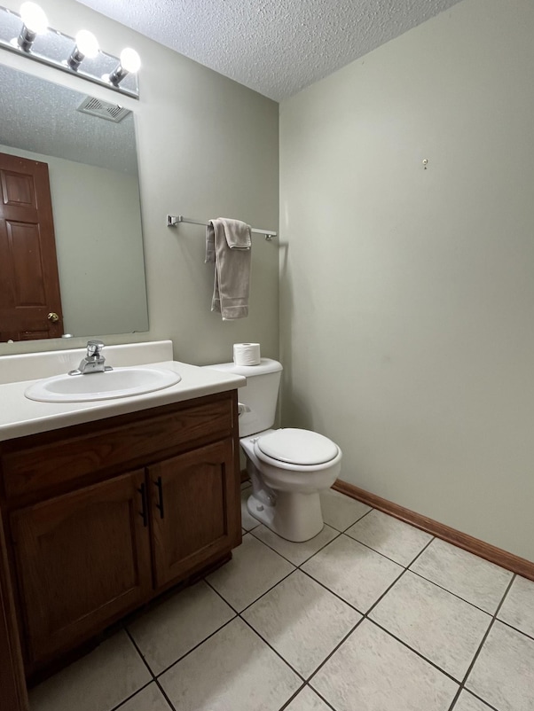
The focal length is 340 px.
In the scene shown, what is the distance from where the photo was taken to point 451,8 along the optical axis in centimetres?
132

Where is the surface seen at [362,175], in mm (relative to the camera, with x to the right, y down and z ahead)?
(458, -864, 1659)

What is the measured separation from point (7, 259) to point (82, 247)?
25 centimetres

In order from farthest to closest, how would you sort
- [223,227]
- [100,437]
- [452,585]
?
[223,227] → [452,585] → [100,437]

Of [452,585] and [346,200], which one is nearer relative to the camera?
[452,585]

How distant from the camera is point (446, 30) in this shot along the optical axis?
4.40 ft

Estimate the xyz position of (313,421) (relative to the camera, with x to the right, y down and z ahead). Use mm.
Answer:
(279, 397, 2061)

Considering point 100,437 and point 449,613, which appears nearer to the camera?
point 100,437

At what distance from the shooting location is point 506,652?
1.07 metres

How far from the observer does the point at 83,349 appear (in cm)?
136

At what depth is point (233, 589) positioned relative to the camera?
4.22 ft

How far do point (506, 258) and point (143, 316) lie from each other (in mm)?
1483

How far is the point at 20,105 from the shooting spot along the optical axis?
1189 millimetres

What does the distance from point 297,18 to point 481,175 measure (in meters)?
0.95

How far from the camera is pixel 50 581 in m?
0.88

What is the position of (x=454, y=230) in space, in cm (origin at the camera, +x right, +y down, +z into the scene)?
(76, -51, 141)

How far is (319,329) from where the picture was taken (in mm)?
1953

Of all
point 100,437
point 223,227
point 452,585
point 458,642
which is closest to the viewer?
point 100,437

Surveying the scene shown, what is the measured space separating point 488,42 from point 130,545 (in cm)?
210

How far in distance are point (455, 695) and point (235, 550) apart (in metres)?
0.85

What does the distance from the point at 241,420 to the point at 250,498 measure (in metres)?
0.47

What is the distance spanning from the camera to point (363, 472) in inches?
73.3

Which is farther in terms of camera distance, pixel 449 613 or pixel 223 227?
pixel 223 227
